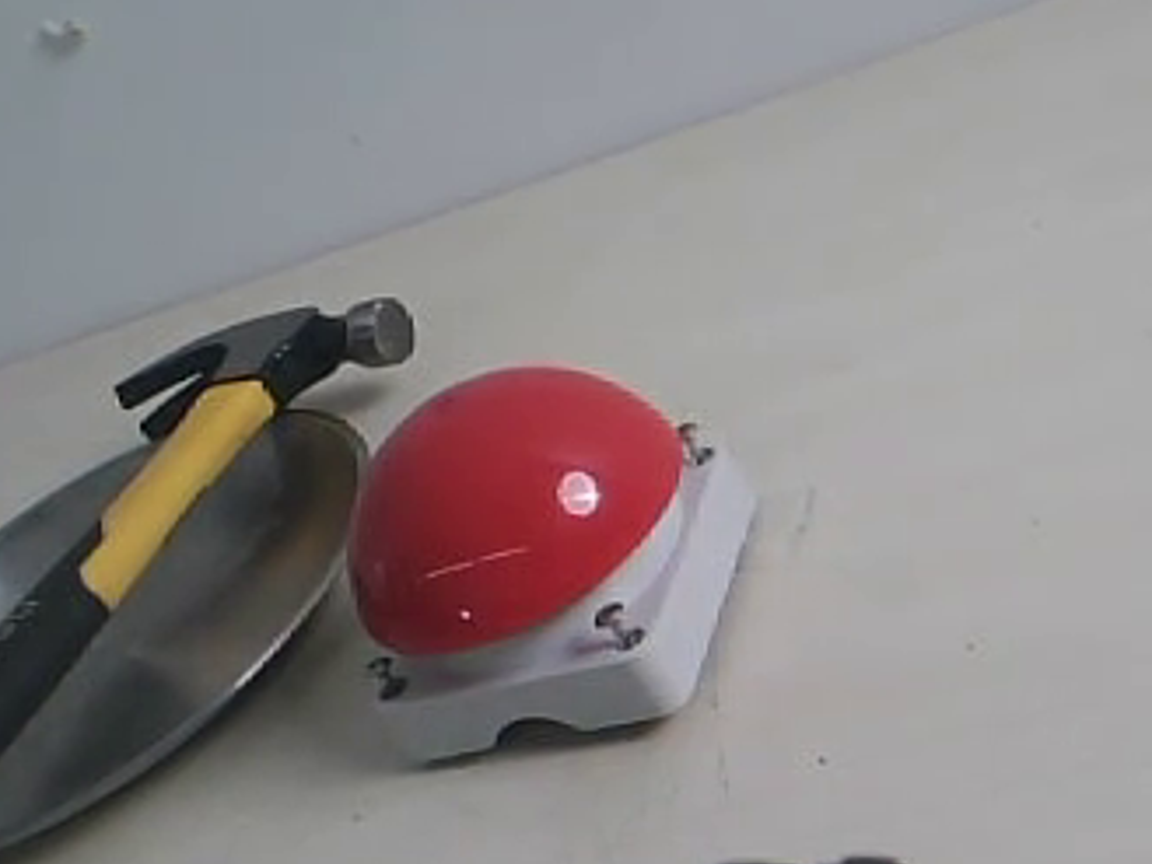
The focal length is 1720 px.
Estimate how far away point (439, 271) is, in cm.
71.5
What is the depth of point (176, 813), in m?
0.48
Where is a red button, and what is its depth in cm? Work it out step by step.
Pixel: (526, 480)
Edge pixels: (359, 596), (647, 404)
Apparent size = sqrt((647 - 359)^2 + (596 - 404)^2) = 346 px
Real size: about 8.7 cm
Depth = focal length * real size / apparent size = 1720 * 8.7 / 346 = 43.2 cm
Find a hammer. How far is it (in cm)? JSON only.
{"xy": [239, 376], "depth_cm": 57.8}
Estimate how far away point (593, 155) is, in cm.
73.6
